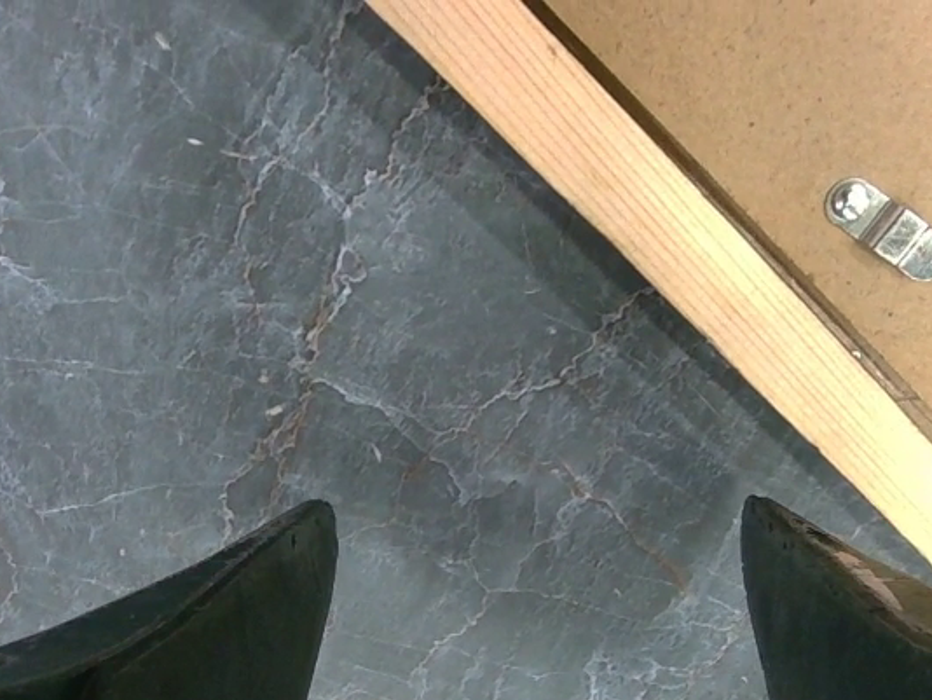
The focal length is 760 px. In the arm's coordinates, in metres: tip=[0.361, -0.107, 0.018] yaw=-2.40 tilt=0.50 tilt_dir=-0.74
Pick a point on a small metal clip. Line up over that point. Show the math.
Small metal clip: at (878, 222)
Where the gripper would land: (536, 496)
Error right in the picture ≈ 0.056 m
Error up in the picture ≈ 0.058 m
Picture right, in the arm's axes = (cos(yaw), sin(yaw)) = (cos(-2.40), sin(-2.40)) = (-0.737, -0.675)
Picture up, in the arm's axes = (-sin(yaw), cos(yaw)) = (0.675, -0.737)
Move = error right × picture right + error up × picture up = 0.056 × (-0.737, -0.675) + 0.058 × (0.675, -0.737) = (-0.002, -0.081) m
Goal = tip + move = (0.361, -0.107) + (-0.002, -0.081) = (0.359, -0.188) m
Length of the move = √((-0.002)² + (-0.081)²) = 0.081 m
Lined up already (within 0.02 m)? 0.081 ≥ 0.02, so no
